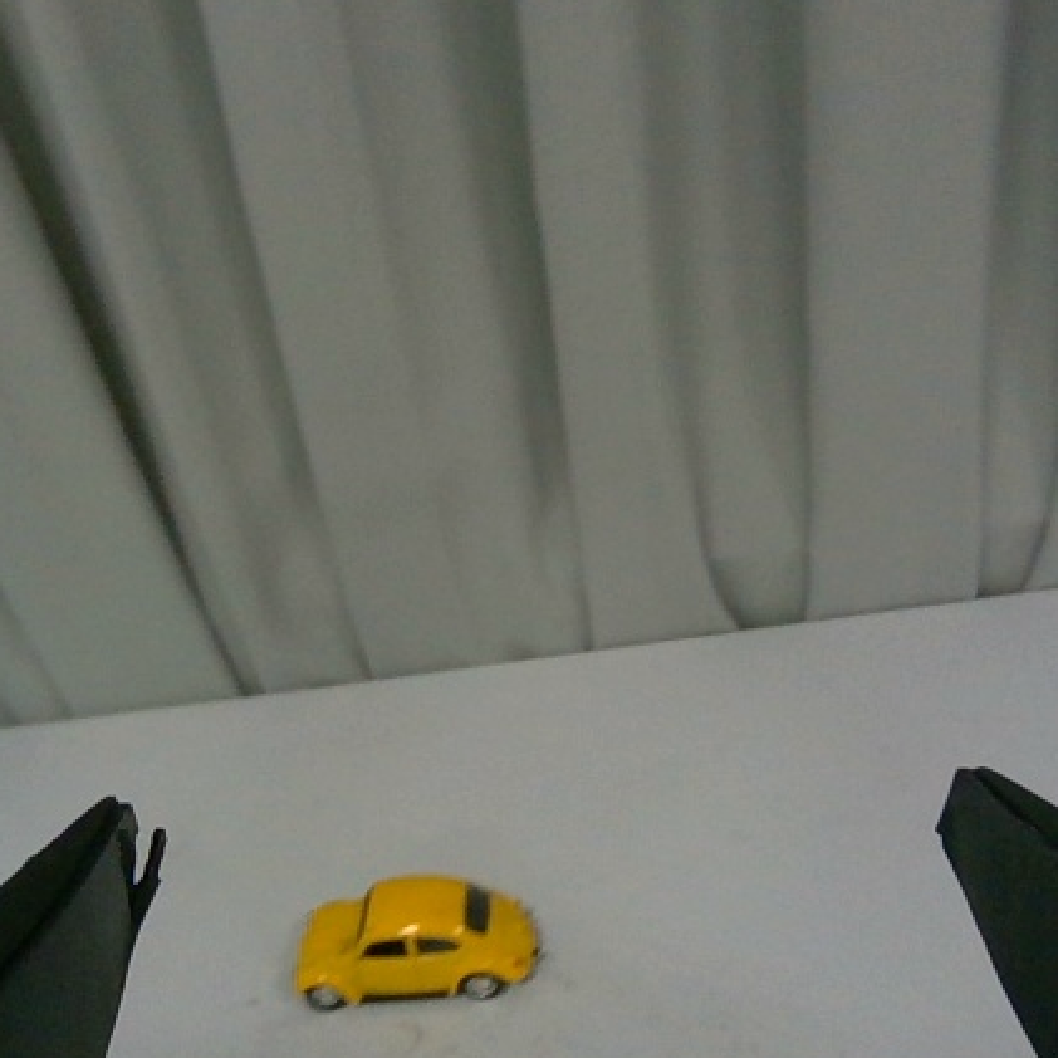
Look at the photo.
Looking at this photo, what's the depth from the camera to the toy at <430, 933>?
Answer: 414mm
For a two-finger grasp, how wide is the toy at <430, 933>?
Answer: 49mm
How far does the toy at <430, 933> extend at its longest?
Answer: 103mm
